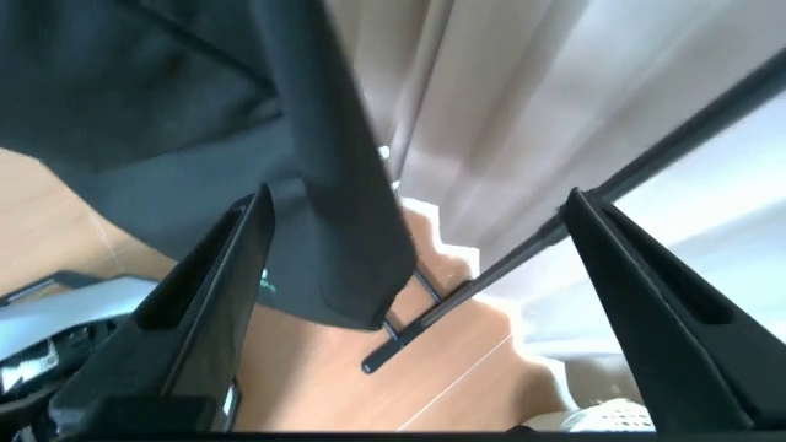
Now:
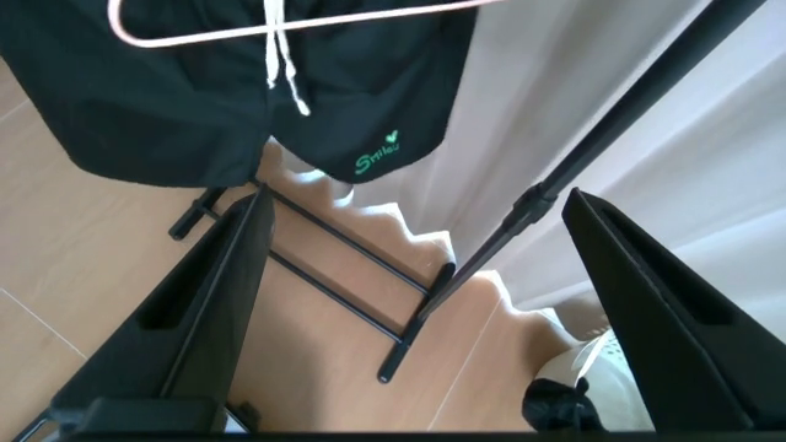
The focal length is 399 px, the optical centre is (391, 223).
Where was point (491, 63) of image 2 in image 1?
[579, 75]
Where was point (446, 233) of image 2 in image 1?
[476, 251]
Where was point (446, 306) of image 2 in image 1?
[453, 321]
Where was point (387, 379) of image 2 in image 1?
[370, 370]
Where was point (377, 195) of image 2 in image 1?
[421, 190]
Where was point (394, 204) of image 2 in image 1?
[435, 207]
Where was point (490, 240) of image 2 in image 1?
[518, 246]
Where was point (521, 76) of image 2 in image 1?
[605, 99]
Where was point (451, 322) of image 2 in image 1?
[453, 339]
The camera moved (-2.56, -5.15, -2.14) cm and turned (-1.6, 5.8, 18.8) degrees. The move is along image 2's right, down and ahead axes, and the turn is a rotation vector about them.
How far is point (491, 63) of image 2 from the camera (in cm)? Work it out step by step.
Same point in image 1: (579, 75)
Lens distortion: small
Without the rotation = (579, 75) rotated by (1.6, -5.8, -18.8) degrees = (477, 22)
Disparity in y = 22 - 63 = -41 px
Pixels from centre = 22 - 223 = -201 px
Depth = (focal length * move down - pixels from centre * move ahead) / disparity = (399 * (-5.15) - (-201) * (-2.14)) / (-41) = (-2054.85 - 430.14) / (-41) = -2484.99 / (-41) = 60.6 cm
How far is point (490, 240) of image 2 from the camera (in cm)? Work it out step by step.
Same point in image 1: (518, 246)
Lens distortion: small
Without the rotation = (518, 246) rotated by (1.6, -5.8, -18.8) degrees = (474, 200)
Disparity in y = 200 - 240 = -40 px
Pixels from centre = 200 - 223 = -23 px
Depth = (focal length * move down - pixels from centre * move ahead) / disparity = (399 * (-5.15) - (-23) * (-2.14)) / (-40) = (-2054.85 - 49.22) / (-40) = -2104.07 / (-40) = 52.6 cm
